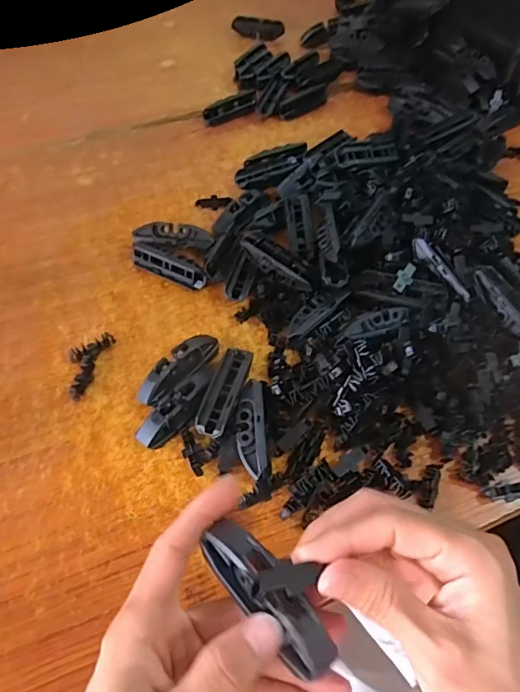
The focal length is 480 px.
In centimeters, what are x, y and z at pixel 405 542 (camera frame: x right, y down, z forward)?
(5.9, 7.9, 19.4)

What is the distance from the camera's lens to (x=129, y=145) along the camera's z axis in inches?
20.48

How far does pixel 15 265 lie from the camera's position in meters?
0.420

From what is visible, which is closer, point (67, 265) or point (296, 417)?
point (296, 417)

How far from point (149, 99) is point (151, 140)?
3.21 inches

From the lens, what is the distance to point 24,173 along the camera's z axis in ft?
1.604

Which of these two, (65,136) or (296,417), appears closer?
(296,417)

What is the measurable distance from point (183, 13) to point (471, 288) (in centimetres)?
60.2

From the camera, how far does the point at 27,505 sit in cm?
30.7

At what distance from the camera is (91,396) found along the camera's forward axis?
0.353 m

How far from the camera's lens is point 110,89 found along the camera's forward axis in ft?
1.901

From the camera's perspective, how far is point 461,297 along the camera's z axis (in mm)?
389

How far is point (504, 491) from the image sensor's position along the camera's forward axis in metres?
0.318

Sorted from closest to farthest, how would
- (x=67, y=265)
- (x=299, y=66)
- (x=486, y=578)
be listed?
(x=486, y=578) → (x=67, y=265) → (x=299, y=66)

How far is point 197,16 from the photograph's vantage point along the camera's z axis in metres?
0.690

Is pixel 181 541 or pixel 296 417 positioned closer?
pixel 181 541

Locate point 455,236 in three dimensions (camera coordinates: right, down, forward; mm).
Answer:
(163, -92, 401)

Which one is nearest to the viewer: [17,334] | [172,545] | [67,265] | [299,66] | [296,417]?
[172,545]

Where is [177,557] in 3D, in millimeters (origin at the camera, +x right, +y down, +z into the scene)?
(-36, 93, 211)

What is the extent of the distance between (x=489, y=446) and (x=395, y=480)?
8.1 cm

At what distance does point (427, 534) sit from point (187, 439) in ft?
0.600

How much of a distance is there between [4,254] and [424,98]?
489 millimetres

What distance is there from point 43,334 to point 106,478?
135 mm
